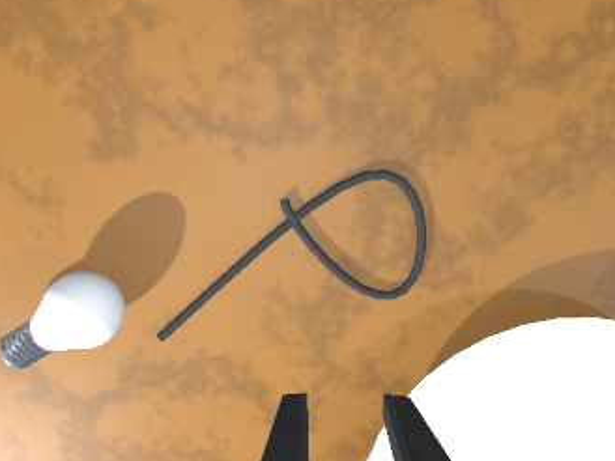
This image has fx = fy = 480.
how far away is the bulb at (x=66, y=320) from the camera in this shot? 183 millimetres.
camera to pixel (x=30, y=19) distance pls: 196 millimetres.
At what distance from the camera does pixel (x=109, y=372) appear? 222 millimetres.
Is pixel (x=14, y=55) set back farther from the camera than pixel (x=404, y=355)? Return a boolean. False
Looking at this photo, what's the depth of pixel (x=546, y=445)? 244 millimetres.
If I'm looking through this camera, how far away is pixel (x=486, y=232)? 227 millimetres.
